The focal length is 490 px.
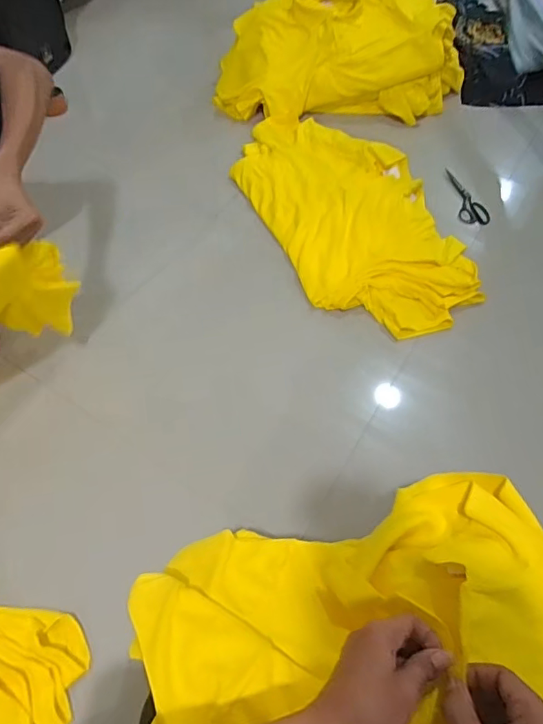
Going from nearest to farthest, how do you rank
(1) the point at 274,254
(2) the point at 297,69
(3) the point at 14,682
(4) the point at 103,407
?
(3) the point at 14,682 → (4) the point at 103,407 → (1) the point at 274,254 → (2) the point at 297,69

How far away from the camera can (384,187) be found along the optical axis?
1.225 m

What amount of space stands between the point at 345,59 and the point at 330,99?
4.22 inches

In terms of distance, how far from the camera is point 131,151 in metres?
1.401

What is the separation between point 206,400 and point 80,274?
44.2 cm

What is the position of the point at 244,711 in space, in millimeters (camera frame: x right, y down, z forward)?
(-24, 317, 444)

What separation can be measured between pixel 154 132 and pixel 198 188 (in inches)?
12.66

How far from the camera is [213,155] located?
1.374 m

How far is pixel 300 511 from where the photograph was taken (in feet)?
2.777

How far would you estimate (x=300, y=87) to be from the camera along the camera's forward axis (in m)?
1.379

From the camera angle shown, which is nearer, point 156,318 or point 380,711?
point 380,711

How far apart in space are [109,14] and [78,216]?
996 mm

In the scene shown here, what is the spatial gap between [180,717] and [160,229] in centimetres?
104.0

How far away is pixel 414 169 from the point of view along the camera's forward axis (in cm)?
137.7

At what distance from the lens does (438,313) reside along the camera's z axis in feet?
3.543

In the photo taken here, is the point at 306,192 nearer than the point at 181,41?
Yes

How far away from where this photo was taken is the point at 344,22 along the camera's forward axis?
133.6 cm

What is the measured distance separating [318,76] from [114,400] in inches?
42.40

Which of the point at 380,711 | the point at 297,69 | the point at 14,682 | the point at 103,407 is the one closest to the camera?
the point at 380,711

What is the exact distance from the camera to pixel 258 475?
879mm

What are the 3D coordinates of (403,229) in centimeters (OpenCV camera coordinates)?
(31.4, -31.4, 116.0)

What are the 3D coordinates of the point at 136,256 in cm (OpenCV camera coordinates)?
(-32.1, -25.1, 116.4)

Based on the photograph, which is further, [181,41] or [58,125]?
[181,41]
